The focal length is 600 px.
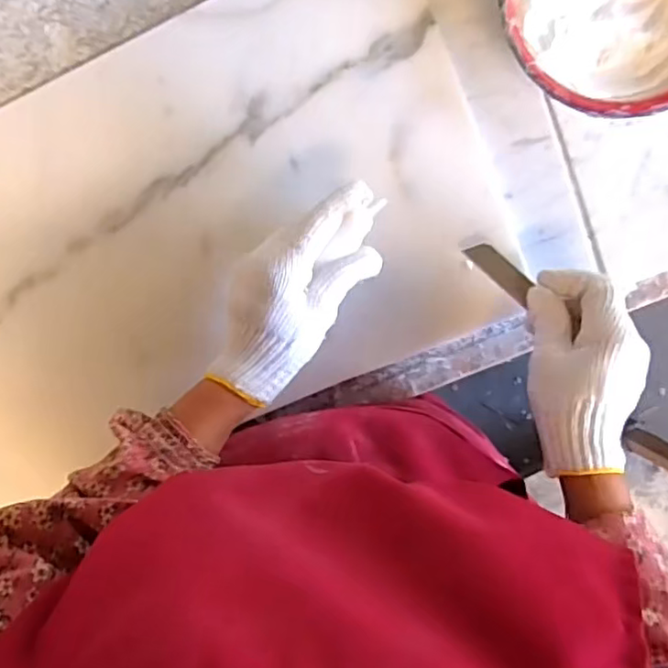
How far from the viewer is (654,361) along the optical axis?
1.480m

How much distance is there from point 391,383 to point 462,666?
0.330 meters

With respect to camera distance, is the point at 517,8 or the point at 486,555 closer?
the point at 486,555

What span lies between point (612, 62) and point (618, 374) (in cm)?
22.8

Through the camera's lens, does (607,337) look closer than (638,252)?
Yes

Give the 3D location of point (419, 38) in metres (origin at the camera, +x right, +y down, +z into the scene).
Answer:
(0.059, -0.214, 0.475)

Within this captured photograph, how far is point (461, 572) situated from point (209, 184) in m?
0.351

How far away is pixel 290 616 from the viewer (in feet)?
0.679

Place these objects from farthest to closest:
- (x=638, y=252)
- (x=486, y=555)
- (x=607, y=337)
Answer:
(x=638, y=252) > (x=607, y=337) > (x=486, y=555)

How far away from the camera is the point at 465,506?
0.277 m

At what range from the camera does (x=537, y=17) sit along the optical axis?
0.448 m

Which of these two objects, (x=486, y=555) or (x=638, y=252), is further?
(x=638, y=252)

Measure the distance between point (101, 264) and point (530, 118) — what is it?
0.357m

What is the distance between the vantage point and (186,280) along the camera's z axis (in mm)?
484

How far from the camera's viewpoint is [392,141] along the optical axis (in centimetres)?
48.1

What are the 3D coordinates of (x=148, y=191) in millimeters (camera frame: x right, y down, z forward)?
(-150, -111, 485)

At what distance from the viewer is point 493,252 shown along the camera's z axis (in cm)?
47.4

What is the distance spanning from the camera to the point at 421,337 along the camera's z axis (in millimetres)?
504

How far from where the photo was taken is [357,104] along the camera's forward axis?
48.0cm

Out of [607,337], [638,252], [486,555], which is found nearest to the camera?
[486,555]

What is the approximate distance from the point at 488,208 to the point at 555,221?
0.055m

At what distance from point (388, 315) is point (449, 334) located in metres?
0.058

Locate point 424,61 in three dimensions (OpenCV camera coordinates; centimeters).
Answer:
(6.4, -19.8, 47.6)
